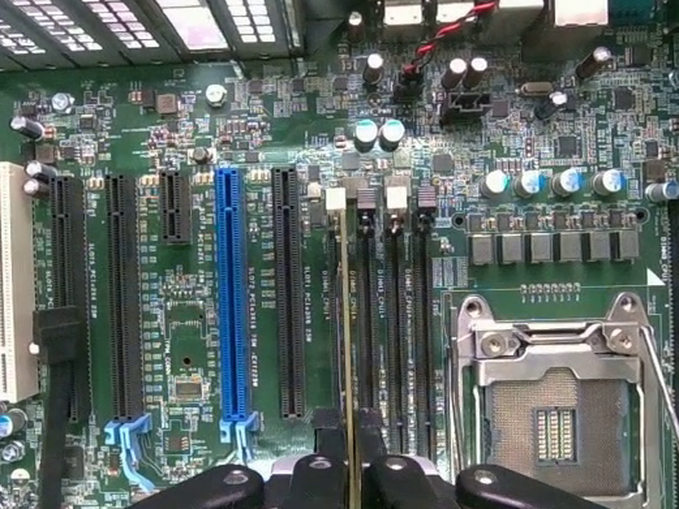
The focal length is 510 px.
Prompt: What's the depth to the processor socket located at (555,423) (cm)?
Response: 18.7

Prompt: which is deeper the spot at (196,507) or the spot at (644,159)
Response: spot at (644,159)

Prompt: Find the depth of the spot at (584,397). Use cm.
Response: 18.7

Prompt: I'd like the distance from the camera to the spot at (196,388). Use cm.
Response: 18.9

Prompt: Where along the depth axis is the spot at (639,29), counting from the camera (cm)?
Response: 19.4

